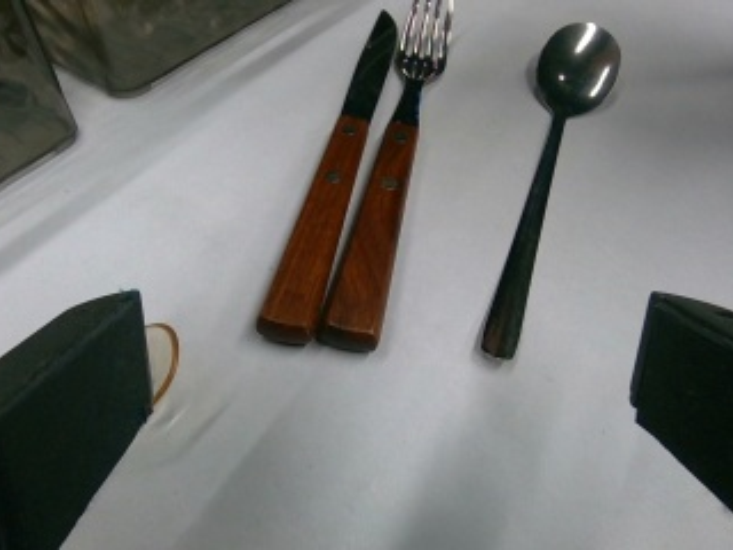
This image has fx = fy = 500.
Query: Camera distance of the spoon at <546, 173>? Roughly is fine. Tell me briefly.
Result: It's roughly 0.19m from the lens.
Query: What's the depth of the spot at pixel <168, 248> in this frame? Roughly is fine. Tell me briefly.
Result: Close to 0.15m.
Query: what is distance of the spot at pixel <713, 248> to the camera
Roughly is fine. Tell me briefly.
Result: The depth is 0.18m.
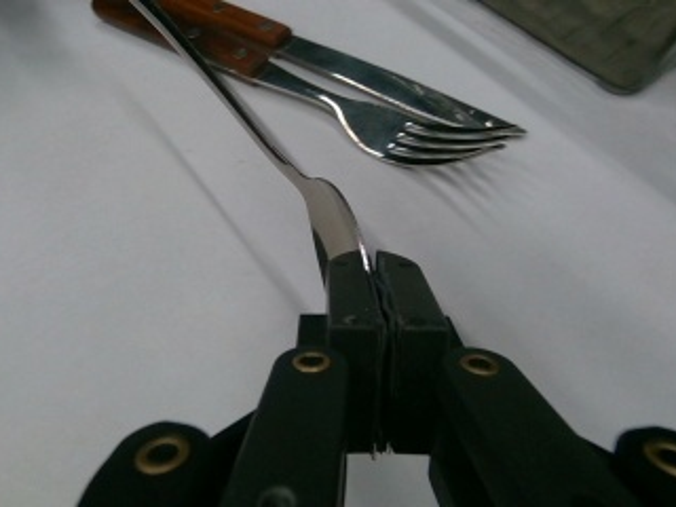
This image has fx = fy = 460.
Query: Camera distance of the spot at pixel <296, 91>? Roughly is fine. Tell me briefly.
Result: It's roughly 0.19m from the lens.
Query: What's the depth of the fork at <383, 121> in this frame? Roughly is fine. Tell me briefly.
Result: Close to 0.18m.
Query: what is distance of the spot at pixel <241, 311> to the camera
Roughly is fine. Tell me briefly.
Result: The depth is 0.15m.
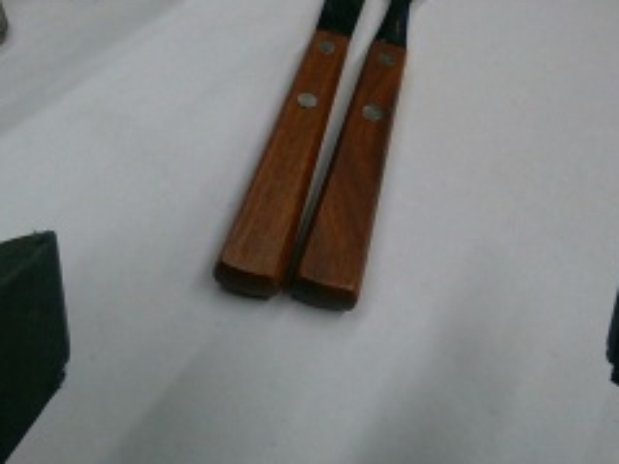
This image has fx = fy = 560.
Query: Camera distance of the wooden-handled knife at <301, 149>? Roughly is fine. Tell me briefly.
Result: It's roughly 0.15m from the lens.
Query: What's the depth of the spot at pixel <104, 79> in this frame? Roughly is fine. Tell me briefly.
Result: Close to 0.17m.
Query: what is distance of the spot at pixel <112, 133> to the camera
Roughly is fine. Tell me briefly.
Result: The depth is 0.16m.
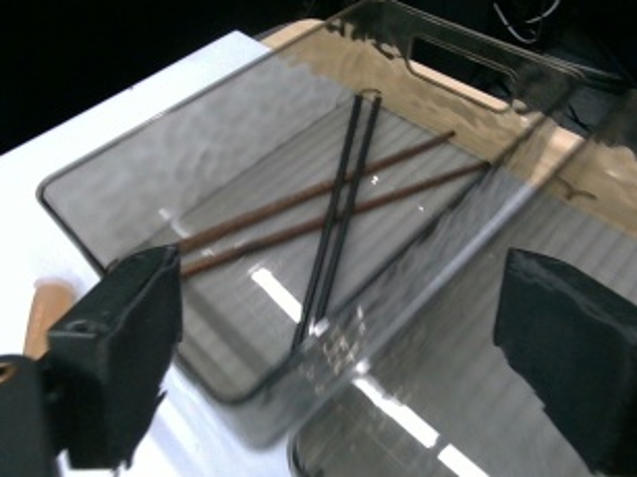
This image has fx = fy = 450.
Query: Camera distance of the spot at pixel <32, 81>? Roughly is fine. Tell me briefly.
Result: It's roughly 0.40m from the lens.
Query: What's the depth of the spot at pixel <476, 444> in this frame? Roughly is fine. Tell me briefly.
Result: Close to 0.21m.
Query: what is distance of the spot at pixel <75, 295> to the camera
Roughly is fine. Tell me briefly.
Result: The depth is 0.26m.
